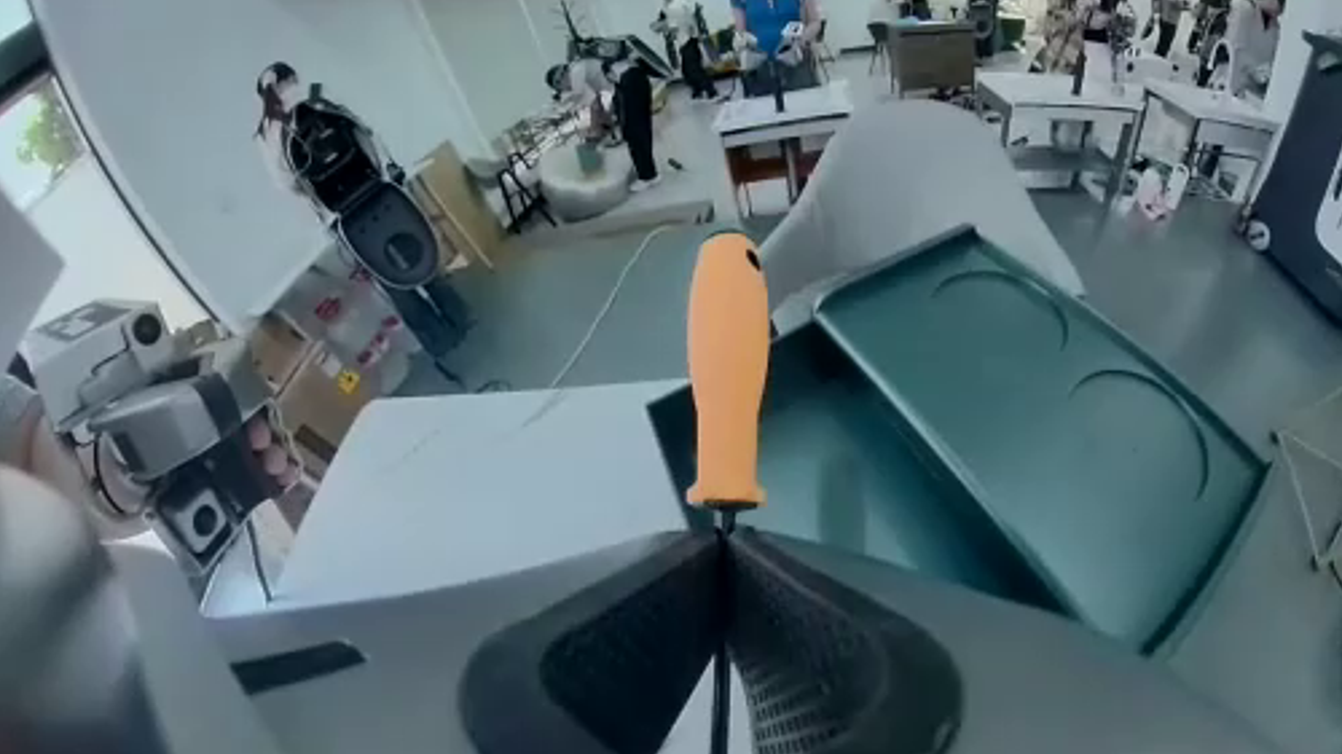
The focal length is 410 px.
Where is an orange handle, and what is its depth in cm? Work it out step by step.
Location: (728, 293)
Edges: (728, 234), (728, 508)
Span in the image = 508 - 234 = 274 px
Physical span: about 7.9 cm
Depth = focal length * physical span / span in the image = 410 * 7.9 / 274 = 11.8 cm
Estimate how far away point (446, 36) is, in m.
2.383
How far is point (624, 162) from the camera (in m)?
3.374
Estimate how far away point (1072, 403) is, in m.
0.163
